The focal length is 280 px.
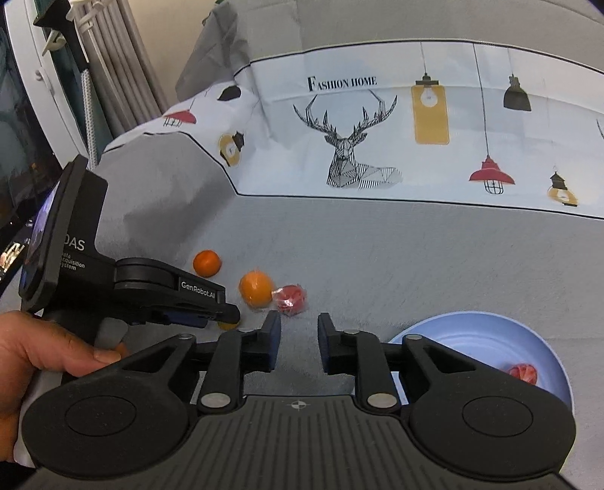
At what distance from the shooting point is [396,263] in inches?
12.44

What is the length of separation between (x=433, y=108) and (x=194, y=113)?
425 millimetres

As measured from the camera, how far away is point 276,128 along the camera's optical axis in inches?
20.95

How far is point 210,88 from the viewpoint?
0.560m

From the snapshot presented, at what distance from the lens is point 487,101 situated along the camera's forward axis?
0.352 metres

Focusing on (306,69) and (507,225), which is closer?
(507,225)

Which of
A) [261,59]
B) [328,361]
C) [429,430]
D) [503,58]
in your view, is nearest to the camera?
[429,430]

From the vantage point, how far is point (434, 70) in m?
0.375

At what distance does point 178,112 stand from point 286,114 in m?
0.210

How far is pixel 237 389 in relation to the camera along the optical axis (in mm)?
62

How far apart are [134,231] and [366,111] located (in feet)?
1.388

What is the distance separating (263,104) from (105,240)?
0.405 m

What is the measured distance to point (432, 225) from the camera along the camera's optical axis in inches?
13.48

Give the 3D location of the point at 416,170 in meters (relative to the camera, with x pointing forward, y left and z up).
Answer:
(0.420, -0.192, 0.133)

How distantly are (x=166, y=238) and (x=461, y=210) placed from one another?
0.412 meters

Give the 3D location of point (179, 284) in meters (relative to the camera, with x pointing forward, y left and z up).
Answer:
(0.168, 0.076, -0.020)

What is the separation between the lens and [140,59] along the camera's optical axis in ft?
2.291

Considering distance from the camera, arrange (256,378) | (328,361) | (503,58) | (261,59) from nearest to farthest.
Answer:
(328,361)
(256,378)
(503,58)
(261,59)

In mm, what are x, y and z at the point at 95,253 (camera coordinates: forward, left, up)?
(134, 118, -1)

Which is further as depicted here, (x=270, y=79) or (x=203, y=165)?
(x=270, y=79)

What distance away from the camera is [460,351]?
21.4 cm

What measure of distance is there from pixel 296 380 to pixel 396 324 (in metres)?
0.111

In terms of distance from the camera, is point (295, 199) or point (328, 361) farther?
point (295, 199)
